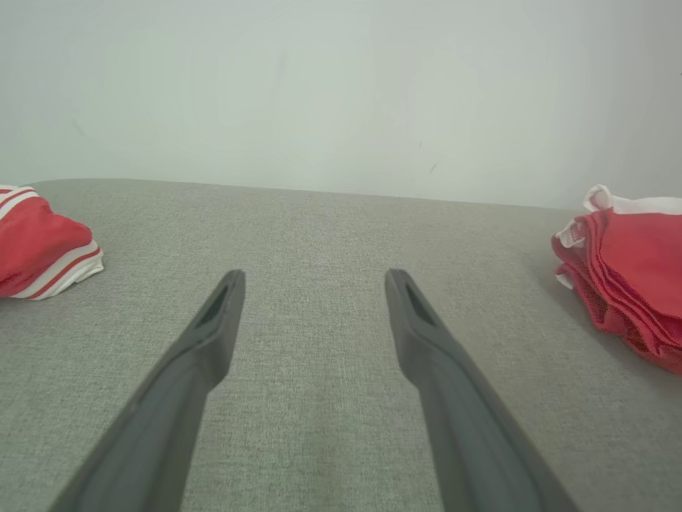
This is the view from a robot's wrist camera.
Q: hey which is further back, pixel (177, 68) or pixel (585, 355)
A: Pixel (177, 68) sits farther back.
Q: hey which is further back, pixel (452, 494) or pixel (343, 313)
A: Pixel (343, 313), by depth.
Q: Determine whether pixel (603, 445) is positioned at a distance of less than 11 inches from the camera. Yes or no?
A: yes
Q: What distance separates pixel (418, 30) from the camera, in inches?
A: I'd say 20.1 inches.
Q: Taking 20 inches as the threshold, is pixel (111, 247) beyond it from the camera? Yes or no?
A: no
Q: What's the spatial distance between pixel (111, 247) and pixel (177, 68), in inches?
A: About 13.8 inches, straight-line.
